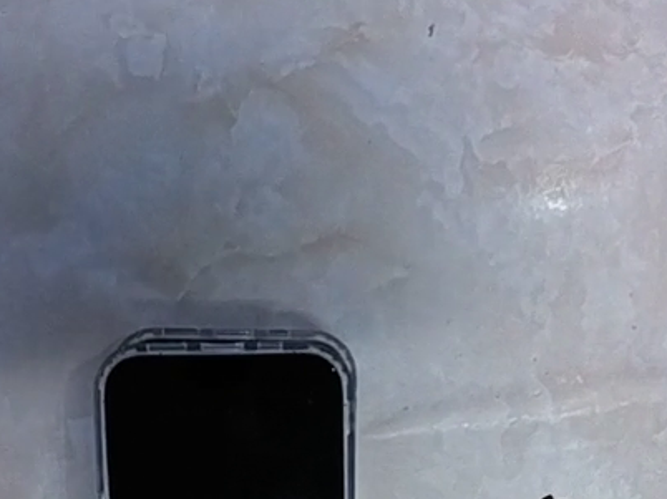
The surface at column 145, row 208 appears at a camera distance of 18 centimetres.
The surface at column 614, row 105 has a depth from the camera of 22 centimetres.
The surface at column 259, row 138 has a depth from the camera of 19 centimetres.
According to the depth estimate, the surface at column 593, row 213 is 21 centimetres from the camera.
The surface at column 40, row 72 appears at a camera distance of 18 centimetres.
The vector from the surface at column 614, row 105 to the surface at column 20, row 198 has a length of 23 centimetres.
